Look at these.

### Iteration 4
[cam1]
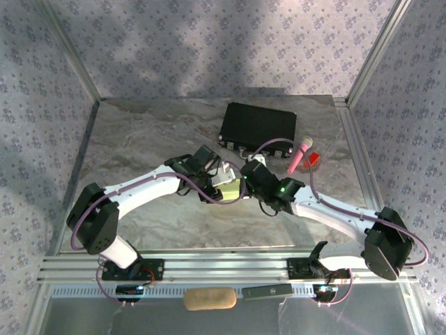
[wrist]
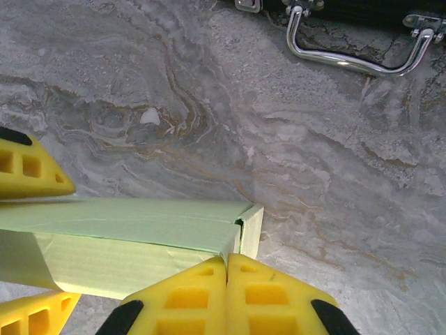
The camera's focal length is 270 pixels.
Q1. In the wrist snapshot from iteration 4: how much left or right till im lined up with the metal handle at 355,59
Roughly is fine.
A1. 11cm right


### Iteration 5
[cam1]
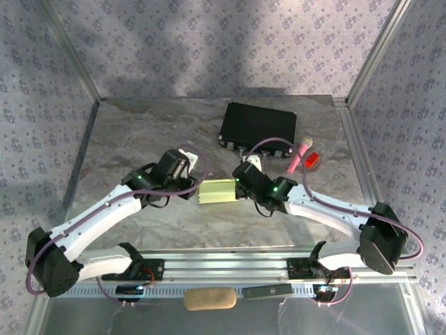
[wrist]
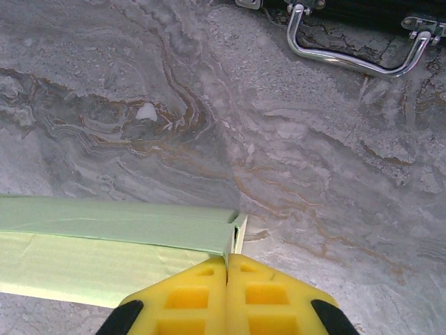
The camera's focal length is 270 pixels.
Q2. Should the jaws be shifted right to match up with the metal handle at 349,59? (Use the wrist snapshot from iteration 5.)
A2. Yes

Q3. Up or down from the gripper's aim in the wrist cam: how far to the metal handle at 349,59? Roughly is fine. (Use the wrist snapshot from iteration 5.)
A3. 6cm up

